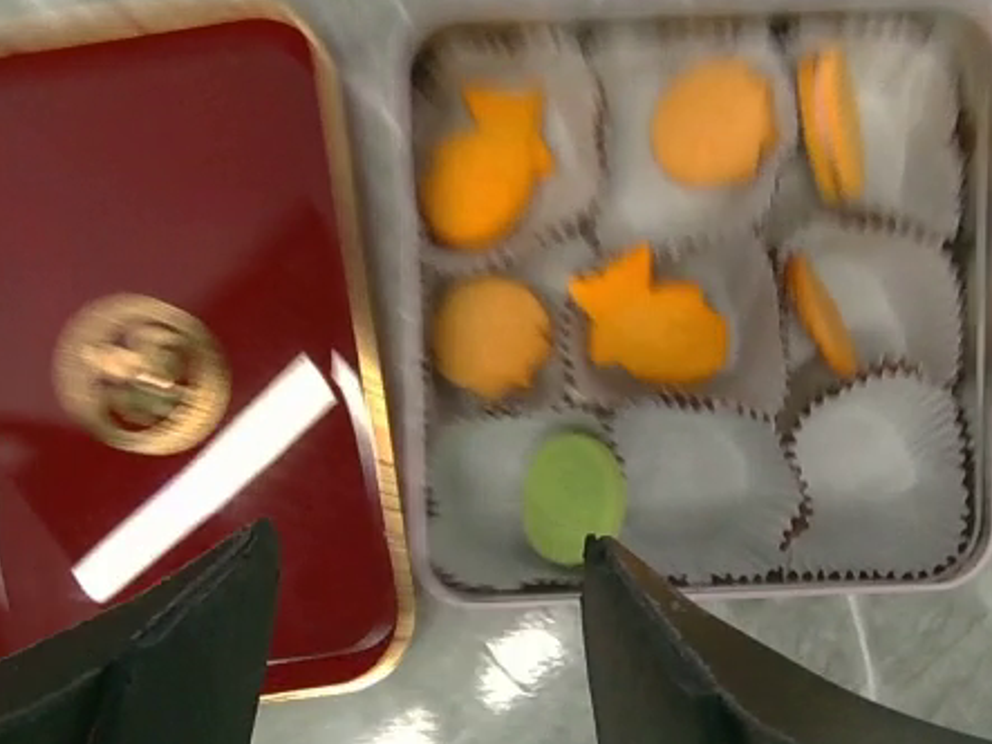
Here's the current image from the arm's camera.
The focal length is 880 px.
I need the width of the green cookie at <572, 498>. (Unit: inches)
1.4 inches.

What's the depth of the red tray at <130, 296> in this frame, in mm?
316 millimetres.

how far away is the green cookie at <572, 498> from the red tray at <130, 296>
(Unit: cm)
17.3 centimetres.

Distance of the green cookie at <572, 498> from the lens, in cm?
29.5 centimetres.

